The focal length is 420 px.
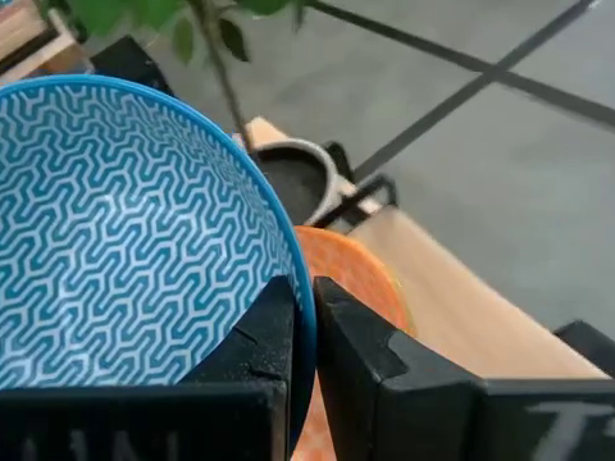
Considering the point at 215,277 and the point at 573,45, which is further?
the point at 573,45

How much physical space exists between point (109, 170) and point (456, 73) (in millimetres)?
1863

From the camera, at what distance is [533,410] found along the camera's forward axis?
3.7cm

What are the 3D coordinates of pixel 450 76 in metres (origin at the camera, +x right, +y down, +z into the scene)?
(0.574, -0.625, 1.743)

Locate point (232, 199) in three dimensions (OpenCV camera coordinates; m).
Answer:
(-0.020, -0.008, 0.108)

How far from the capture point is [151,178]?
0.111 m

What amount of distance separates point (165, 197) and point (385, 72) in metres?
1.950

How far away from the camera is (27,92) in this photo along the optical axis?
95mm

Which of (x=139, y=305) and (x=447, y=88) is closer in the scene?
(x=139, y=305)

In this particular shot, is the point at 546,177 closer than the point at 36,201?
No

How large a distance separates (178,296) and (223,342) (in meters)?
0.047

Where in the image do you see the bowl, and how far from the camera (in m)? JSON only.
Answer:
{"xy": [191, 265], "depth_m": 0.111}

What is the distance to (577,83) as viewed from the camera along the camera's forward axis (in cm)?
152.9

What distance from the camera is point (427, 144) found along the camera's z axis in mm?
1576

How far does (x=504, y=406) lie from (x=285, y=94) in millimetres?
2118

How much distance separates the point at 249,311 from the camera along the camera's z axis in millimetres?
83

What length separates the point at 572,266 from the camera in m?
1.181

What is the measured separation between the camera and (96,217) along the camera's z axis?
0.371 ft
